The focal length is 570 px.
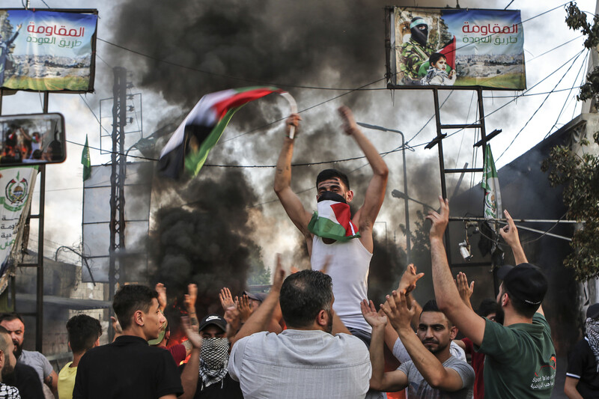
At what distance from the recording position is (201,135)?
3.42 metres

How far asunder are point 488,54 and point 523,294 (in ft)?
41.8

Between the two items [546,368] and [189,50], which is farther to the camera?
[189,50]

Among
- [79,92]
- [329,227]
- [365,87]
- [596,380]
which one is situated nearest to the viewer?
[329,227]

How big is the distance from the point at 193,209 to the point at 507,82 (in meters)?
13.3

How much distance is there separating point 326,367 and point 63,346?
820 inches

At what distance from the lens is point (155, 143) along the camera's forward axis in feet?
70.5

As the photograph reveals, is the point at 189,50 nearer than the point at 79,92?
No

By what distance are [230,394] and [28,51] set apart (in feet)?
38.1

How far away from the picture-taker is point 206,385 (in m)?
3.21

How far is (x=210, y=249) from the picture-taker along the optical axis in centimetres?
2233

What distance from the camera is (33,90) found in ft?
40.3

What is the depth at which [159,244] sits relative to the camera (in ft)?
72.1

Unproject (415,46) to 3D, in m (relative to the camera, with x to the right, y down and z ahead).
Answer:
(2.82, -3.72, 13.73)

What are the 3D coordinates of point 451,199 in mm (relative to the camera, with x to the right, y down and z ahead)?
(5340, 0, 19828)

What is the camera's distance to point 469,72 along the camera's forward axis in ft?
45.6

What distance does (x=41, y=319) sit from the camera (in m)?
11.2

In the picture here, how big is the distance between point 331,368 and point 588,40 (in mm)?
8531

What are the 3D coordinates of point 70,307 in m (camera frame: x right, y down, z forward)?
(-7.93, 3.74, 19.61)

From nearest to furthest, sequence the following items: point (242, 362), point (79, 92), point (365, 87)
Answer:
point (242, 362) < point (79, 92) < point (365, 87)

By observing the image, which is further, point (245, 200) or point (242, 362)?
point (245, 200)

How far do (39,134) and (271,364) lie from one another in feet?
12.0

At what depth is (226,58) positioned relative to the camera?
21984 mm
